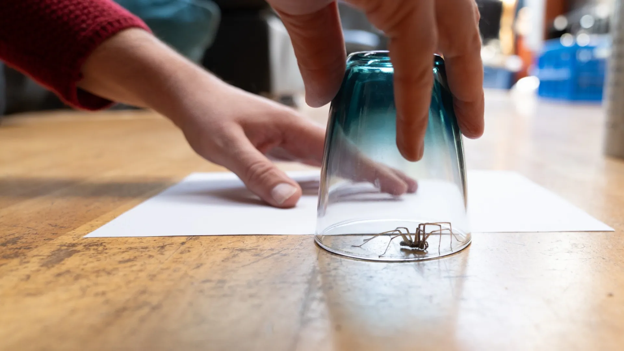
Query: Quick one: the upside-down glass near (389, 175) nearer the lens than pixel (400, 15)? True or false?
Result: False.
Query: Quick one: the white sheet of paper nearer the lens than the spider? True or false?
Result: False.
Query: Quick one: the cuff of sweater nearer the lens than pixel (468, 81)? True or false?
Result: False.
